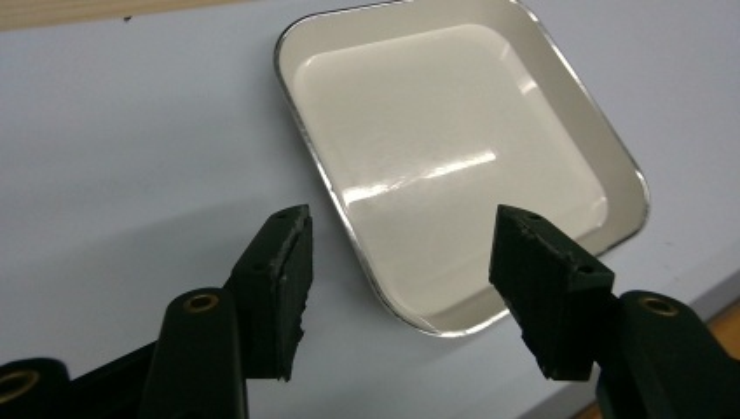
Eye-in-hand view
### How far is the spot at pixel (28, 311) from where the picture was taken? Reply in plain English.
The camera is 5.0 in from the spot at pixel (28, 311).

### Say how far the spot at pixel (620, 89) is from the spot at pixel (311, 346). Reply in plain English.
Just about 9.5 in.

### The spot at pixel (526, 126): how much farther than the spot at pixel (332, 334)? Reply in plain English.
The spot at pixel (526, 126) is farther by 2.4 in.

